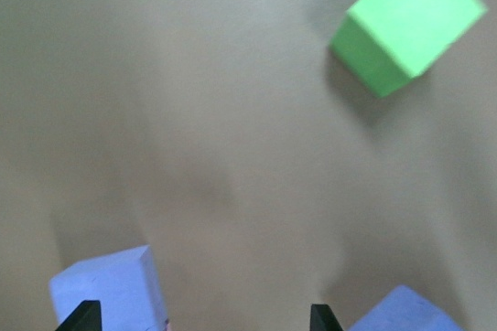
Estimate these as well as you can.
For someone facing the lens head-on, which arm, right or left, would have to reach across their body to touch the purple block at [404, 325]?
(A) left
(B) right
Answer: (B)
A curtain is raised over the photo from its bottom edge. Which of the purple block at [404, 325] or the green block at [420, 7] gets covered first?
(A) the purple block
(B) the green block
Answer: (A)
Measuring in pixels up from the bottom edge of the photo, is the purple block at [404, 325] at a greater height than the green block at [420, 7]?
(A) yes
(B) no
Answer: (B)
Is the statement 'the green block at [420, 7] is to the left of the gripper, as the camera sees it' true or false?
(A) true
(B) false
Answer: (B)
